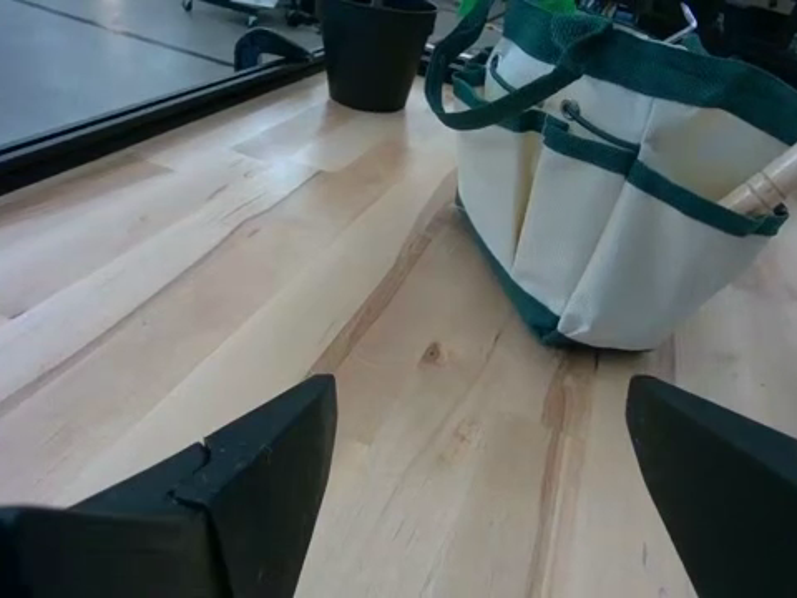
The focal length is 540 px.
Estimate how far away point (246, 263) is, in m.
0.292
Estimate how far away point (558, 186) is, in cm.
25.1
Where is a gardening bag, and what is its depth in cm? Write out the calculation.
Pixel: (618, 125)
Edges: (548, 341), (644, 38)
Size in the image = sqrt((644 - 548)^2 + (341 - 38)^2) = 318 px
Physical size ≈ 14.5 cm
Distance from the camera = focal length * physical size / size in the image = 540 * 14.5 / 318 = 24.6 cm
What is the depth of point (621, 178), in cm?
23.4
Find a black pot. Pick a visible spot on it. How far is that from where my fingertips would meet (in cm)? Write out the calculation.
Where the fingertips would meet: pixel (486, 398), depth ≈ 11.0 cm
Black pot: pixel (374, 35), depth ≈ 49.1 cm
Ahead = object depth - fingertip depth = 49.1 - 11.0 = 38.1 cm
Right of the fingertips ≈ -6.7 cm
Down from the fingertips ≈ -26.5 cm
Straight-line distance = sqrt(ahead^2 + right^2 + down^2) = sqrt(38.1^2 + (-6.7)^2 + (-26.5)^2) = 46.9 cm
